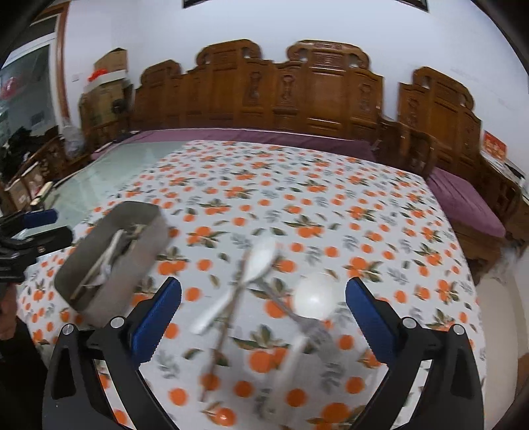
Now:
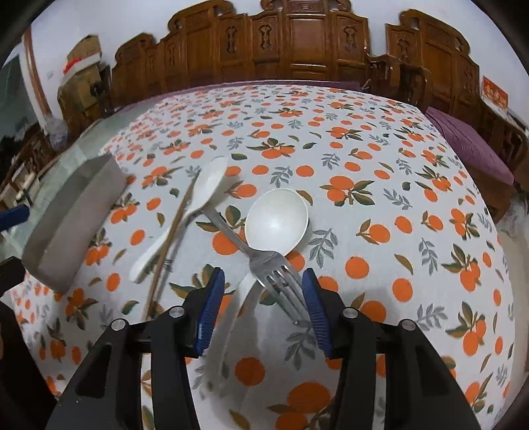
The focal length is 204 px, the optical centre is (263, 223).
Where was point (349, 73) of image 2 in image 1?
[361, 132]
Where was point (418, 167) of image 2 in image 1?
[416, 245]
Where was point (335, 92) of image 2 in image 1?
[352, 162]
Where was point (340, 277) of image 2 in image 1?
[356, 335]
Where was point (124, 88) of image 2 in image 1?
[144, 112]
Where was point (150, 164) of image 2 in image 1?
[192, 220]
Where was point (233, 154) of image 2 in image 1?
[273, 229]
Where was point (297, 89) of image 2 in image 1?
[319, 157]
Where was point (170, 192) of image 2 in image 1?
[219, 256]
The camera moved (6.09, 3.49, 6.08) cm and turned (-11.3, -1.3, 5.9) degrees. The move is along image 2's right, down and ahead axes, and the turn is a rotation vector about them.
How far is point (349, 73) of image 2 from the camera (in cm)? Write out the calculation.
In image 1: (361, 132)
Lens distortion: too large to triangulate
Estimated depth ~ 81.5 cm
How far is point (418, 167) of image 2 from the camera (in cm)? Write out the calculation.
In image 1: (416, 245)
Lens distortion: too large to triangulate
Estimated depth ~ 22.1 cm
